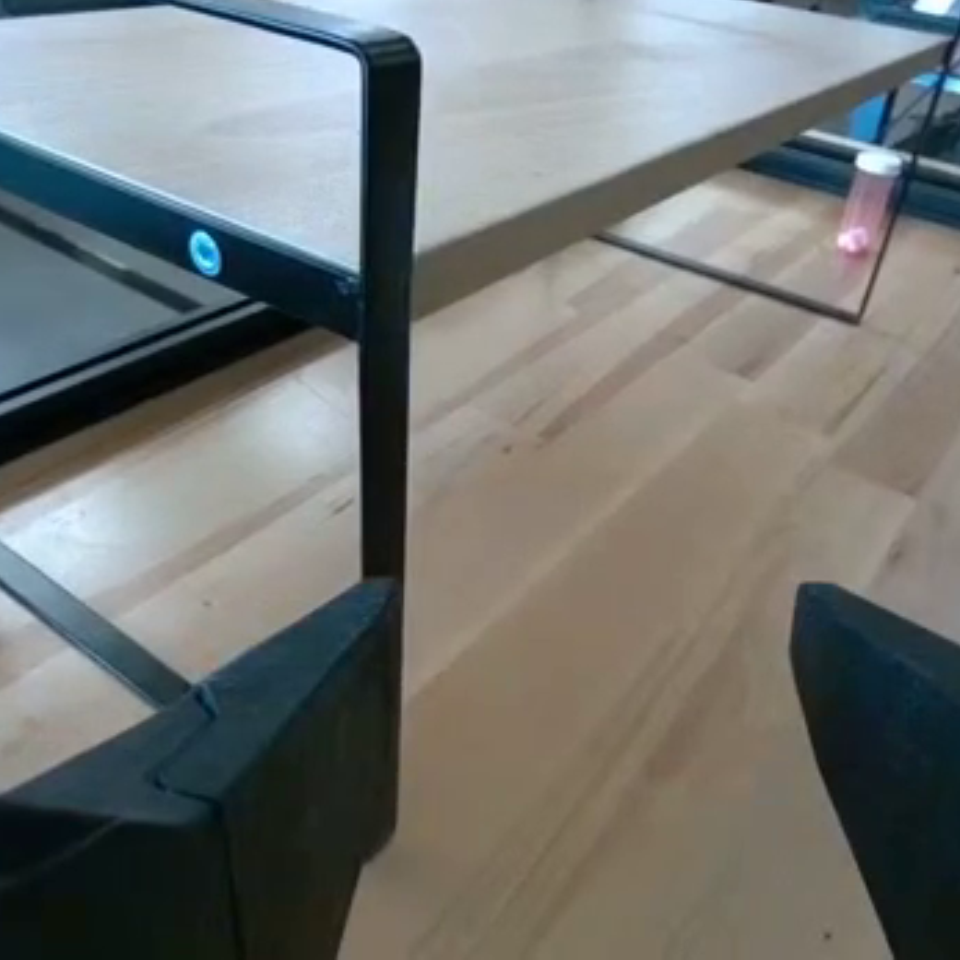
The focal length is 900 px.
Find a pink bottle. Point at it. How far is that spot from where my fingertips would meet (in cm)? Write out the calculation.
Where the fingertips would meet: at (618, 627), depth ≈ 11.0 cm
Pink bottle: at (875, 167), depth ≈ 57.4 cm
Ahead = object depth - fingertip depth = 57.4 - 11.0 = 46.4 cm
Right of the fingertips ≈ 20.9 cm
Down from the fingertips ≈ -21.4 cm
Distance = √(ahead² + right² + down²) = √(46.4² + 20.9² + (-21.4)²) = 55.2 cm
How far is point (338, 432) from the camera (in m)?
0.357
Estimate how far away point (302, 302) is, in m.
0.145
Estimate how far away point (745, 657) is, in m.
0.279
